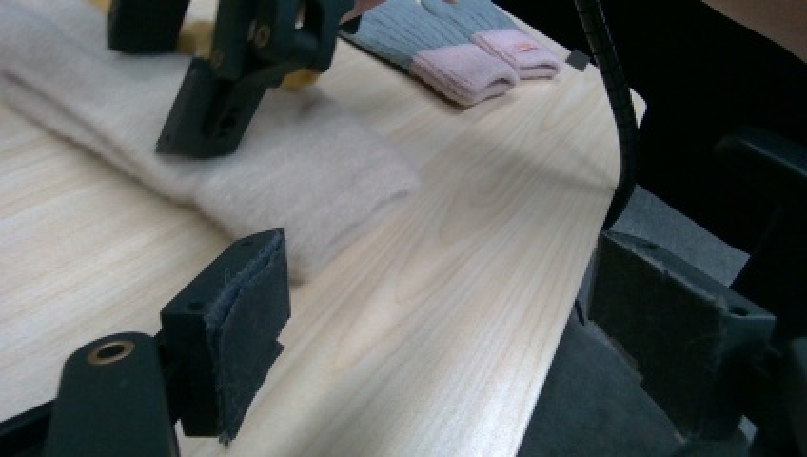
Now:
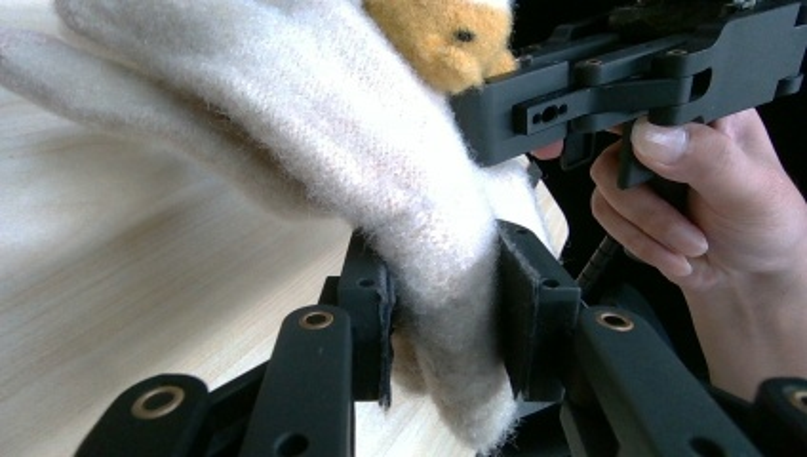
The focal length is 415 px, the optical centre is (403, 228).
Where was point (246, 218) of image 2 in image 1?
hidden
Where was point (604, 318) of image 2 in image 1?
on the gripper
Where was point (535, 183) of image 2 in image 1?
[584, 66]
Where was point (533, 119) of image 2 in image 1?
moved
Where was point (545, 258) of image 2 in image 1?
on the gripper
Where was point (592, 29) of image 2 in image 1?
out of view
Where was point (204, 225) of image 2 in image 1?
hidden
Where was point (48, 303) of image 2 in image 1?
[50, 155]
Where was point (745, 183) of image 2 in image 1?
out of view
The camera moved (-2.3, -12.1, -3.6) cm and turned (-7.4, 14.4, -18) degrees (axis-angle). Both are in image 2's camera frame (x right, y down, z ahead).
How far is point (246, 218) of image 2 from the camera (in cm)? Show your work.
Same point in image 1: hidden, so can't triangulate
Depth by eye ≈ 21.9 cm
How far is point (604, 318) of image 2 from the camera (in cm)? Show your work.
Same point in image 1: it moves with the camera, so can't triangulate
Depth by eye ≈ 6.9 cm
